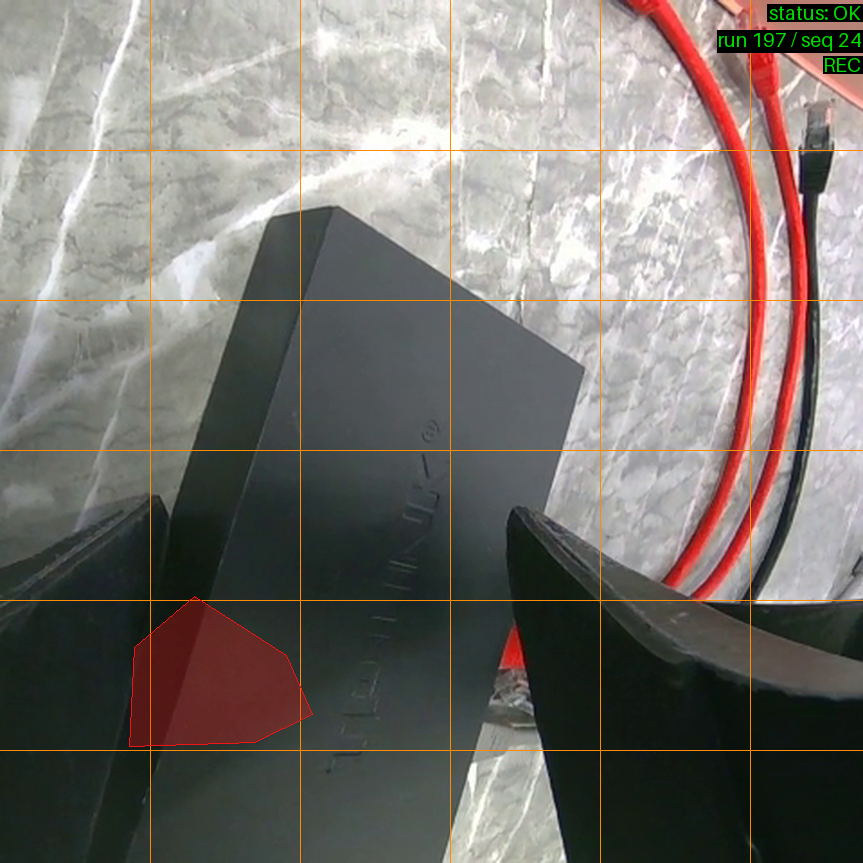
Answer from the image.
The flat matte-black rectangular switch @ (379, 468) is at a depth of 0.16 m.
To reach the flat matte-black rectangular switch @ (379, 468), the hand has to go right.
